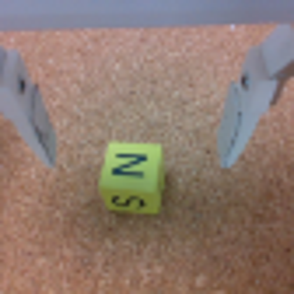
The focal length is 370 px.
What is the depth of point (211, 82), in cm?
31.0
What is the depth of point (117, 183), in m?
0.22
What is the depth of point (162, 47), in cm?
34.1
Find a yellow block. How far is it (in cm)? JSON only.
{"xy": [131, 176], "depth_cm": 22.2}
